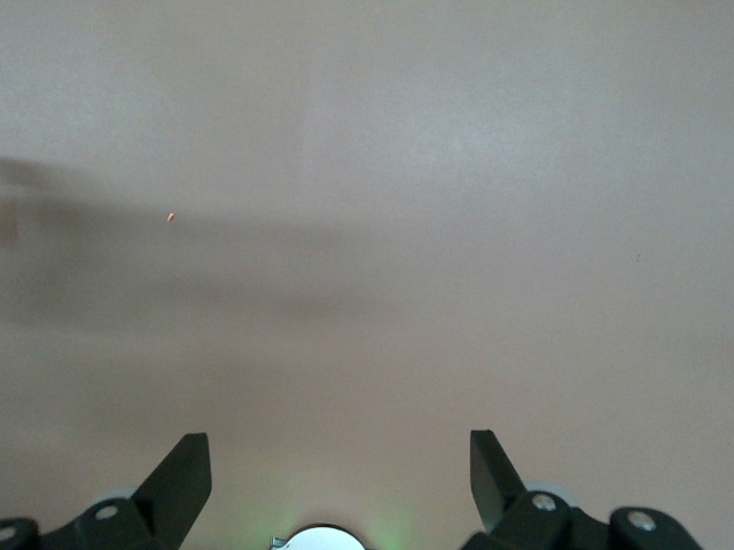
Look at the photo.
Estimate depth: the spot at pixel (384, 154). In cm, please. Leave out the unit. 58.6
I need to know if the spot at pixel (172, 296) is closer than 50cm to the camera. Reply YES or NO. NO
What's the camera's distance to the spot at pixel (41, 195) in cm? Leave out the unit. 61.5
